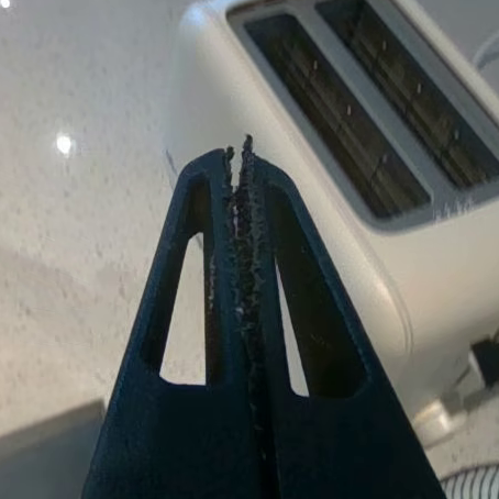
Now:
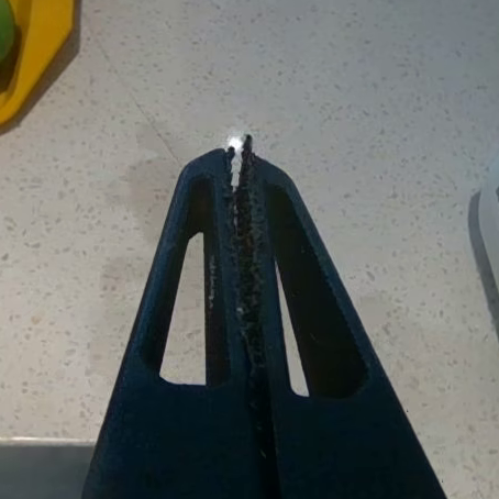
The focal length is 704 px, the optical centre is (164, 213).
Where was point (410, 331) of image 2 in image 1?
[142, 286]
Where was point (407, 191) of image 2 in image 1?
[116, 173]
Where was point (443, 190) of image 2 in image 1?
[146, 162]
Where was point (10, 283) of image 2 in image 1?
out of view
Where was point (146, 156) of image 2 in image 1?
out of view
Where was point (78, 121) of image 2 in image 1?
out of view
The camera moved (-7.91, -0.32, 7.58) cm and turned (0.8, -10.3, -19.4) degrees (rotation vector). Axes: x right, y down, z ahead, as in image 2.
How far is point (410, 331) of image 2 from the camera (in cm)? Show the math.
Match in image 1: (142, 286)
Lens distortion: small
Corrected for the turn = (142, 286) rotated by (-0.8, 10.3, 19.4) degrees = (242, 306)
Shift in x = 242 - 410 = -168 px
Pixels from centre = 242 - 164 = 78 px
Depth = (focal length * move right - pixels from centre * move ahead) / shift = (704 * (-7.91) - 78 * 7.58) / (-168) = (-5568.64 - 591.24) / (-168) = -6159.88 / (-168) = 36.7 cm
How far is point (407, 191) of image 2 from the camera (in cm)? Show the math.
Match in image 1: (116, 173)
Lens distortion: small
Corrected for the turn = (116, 173) rotated by (-0.8, 10.3, 19.4) degrees = (255, 190)
Shift in x = 255 - 407 = -152 px
Pixels from centre = 255 - 164 = 91 px
Depth = (focal length * move right - pixels from centre * move ahead) / shift = (704 * (-7.91) - 91 * 7.58) / (-152) = (-5568.64 - 689.78) / (-152) = -6258.42 / (-152) = 41.2 cm
